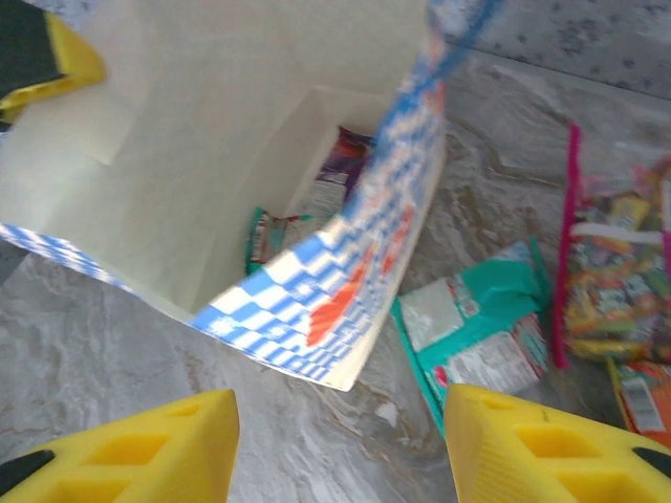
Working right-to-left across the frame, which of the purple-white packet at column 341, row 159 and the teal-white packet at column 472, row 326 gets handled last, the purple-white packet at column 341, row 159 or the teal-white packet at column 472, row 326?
the purple-white packet
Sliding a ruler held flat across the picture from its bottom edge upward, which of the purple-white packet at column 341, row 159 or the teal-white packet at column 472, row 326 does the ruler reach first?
the teal-white packet
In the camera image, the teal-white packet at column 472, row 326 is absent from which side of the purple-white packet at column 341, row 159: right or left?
left
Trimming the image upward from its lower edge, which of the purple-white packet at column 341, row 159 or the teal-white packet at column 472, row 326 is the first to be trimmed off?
the teal-white packet
